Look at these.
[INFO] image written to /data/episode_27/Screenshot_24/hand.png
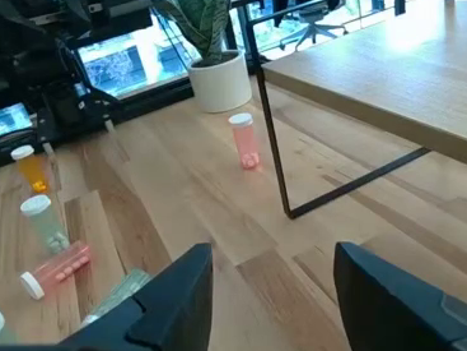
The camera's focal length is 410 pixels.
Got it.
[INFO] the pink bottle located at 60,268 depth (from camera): 38.3 centimeters
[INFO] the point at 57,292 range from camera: 37.2 centimeters
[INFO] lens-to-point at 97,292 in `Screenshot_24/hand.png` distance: 35.9 centimeters
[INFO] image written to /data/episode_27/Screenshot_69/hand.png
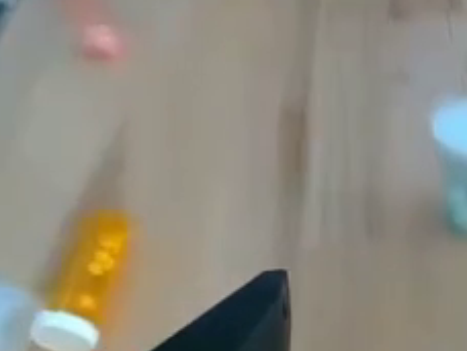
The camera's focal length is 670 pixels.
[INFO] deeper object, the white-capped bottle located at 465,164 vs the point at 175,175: The point at 175,175
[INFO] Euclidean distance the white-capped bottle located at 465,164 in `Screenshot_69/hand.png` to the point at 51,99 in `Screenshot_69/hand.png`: 27.1 centimeters
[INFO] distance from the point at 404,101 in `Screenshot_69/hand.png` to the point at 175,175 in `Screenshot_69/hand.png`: 12.6 centimeters
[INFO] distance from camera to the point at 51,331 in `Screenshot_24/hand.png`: 33.0 centimeters
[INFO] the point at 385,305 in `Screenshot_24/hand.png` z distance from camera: 7.5 centimeters
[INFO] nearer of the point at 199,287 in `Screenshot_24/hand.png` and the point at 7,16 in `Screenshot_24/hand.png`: The point at 199,287 in `Screenshot_24/hand.png`
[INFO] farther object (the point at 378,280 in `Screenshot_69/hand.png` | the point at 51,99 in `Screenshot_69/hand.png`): The point at 51,99 in `Screenshot_69/hand.png`
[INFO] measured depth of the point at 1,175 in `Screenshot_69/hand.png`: 39.6 centimeters
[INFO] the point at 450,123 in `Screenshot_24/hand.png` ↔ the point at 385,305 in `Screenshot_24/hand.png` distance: 13.5 centimeters
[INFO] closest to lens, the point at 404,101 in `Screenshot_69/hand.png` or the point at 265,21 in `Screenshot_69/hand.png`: The point at 404,101 in `Screenshot_69/hand.png`
